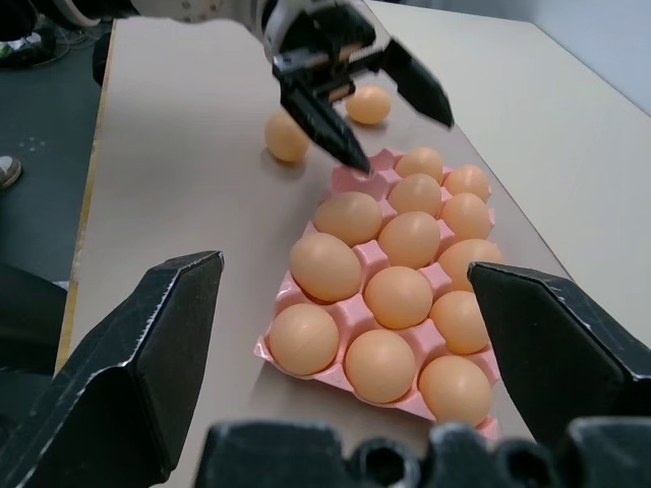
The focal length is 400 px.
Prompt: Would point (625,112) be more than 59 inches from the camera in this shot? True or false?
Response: false

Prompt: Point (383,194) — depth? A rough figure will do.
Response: 0.33 meters

